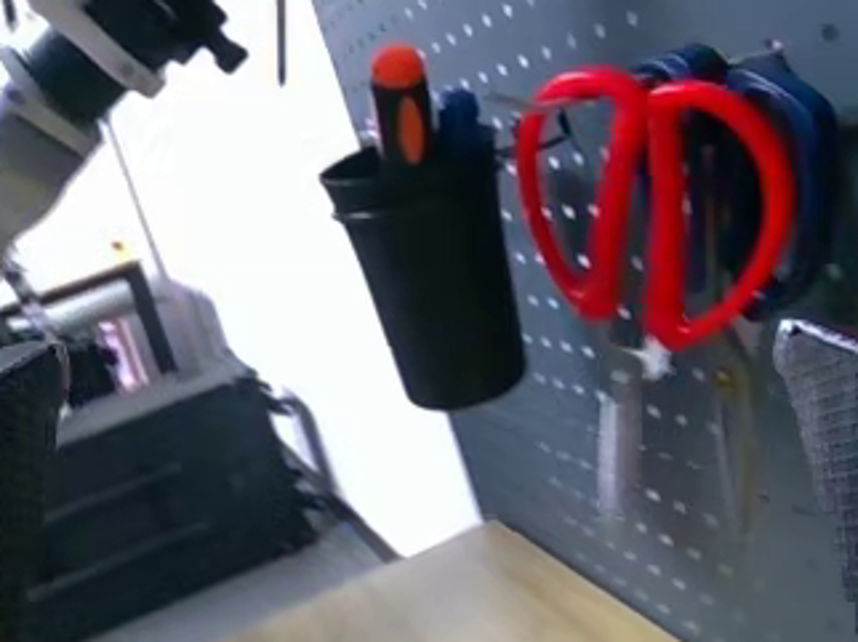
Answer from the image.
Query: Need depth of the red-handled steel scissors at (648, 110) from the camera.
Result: 30.2 cm
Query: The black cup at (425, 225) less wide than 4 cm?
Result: nope
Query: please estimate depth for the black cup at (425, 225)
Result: 43.6 cm
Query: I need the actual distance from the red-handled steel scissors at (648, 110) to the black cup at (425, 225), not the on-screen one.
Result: 14.5 cm
